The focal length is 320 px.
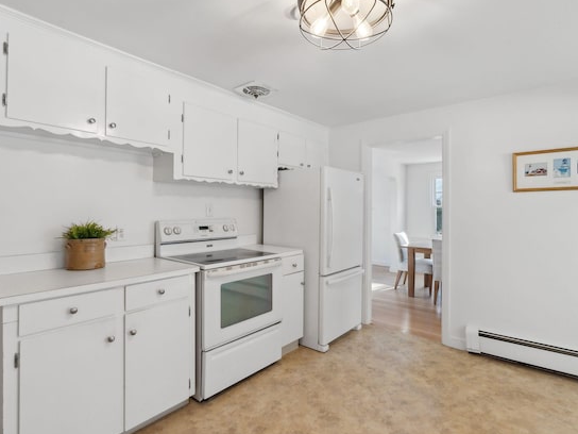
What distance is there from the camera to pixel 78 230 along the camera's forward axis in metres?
1.95

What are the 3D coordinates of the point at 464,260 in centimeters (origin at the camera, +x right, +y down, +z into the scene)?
(166, 40, 296)

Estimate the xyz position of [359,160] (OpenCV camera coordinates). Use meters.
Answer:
(0.82, -0.66, 3.67)

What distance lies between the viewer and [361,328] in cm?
355

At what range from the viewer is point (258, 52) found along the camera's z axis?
2.05 meters

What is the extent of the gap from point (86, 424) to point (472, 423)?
2166 millimetres

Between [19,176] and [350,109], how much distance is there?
2648mm

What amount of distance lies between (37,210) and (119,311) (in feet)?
2.75

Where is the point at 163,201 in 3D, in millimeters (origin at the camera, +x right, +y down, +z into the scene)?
(-997, -124, 2566)

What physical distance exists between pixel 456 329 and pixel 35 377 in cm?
316

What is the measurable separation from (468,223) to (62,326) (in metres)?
3.12

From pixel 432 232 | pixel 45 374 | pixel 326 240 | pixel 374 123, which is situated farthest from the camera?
pixel 432 232

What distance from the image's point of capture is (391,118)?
3.40 m

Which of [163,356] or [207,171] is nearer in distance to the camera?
[163,356]

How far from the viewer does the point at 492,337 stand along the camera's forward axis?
274cm

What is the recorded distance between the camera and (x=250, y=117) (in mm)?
2958

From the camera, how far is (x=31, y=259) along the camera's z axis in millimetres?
1930

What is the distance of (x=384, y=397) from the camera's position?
2222 mm

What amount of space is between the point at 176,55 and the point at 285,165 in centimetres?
146

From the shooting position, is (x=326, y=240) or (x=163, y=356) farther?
(x=326, y=240)

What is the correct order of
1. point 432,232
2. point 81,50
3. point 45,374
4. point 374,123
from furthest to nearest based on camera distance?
point 432,232
point 374,123
point 81,50
point 45,374

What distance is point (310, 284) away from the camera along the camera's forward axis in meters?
3.04

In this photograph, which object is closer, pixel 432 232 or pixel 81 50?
pixel 81 50
